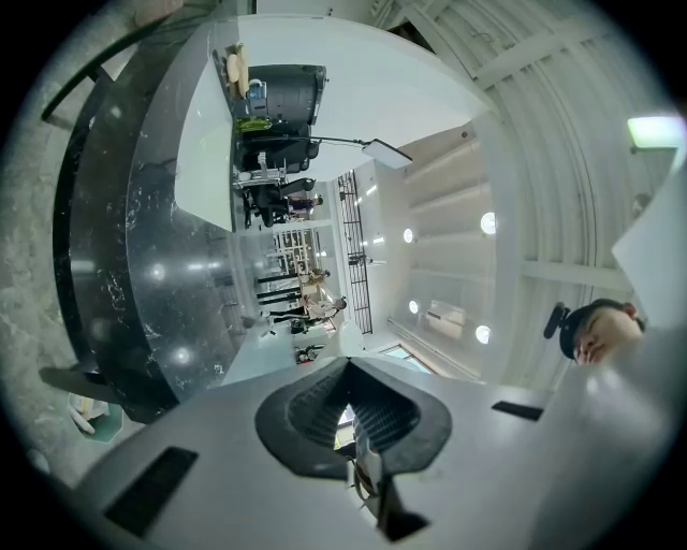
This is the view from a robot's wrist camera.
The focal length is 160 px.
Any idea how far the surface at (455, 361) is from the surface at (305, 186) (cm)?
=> Somewhere around 653.5 cm.
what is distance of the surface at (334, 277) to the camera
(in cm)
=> Depth: 630.9 cm.
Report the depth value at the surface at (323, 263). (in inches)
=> It's 245.2 in away.
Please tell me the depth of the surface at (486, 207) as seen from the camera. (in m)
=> It's 3.704 m away.
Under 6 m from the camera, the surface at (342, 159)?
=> Yes.
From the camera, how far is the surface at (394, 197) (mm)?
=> It's roughly 5989 mm from the lens.
